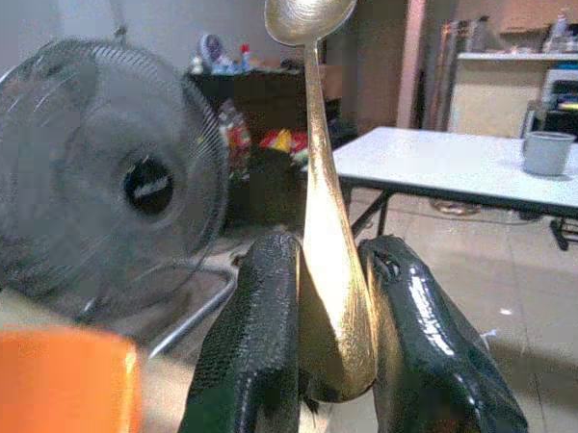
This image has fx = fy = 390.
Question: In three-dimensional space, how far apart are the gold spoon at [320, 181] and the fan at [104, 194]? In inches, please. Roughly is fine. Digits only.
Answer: 22

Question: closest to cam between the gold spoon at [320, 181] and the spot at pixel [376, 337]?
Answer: spot at pixel [376, 337]

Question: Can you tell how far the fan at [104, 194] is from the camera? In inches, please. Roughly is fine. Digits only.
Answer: 24

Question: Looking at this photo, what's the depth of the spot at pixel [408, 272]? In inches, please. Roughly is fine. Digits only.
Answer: 3

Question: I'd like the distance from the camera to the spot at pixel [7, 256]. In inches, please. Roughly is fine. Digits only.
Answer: 21

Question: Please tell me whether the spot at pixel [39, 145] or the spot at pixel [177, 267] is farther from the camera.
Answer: spot at pixel [177, 267]

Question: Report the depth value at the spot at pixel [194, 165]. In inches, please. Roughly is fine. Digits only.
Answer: 29

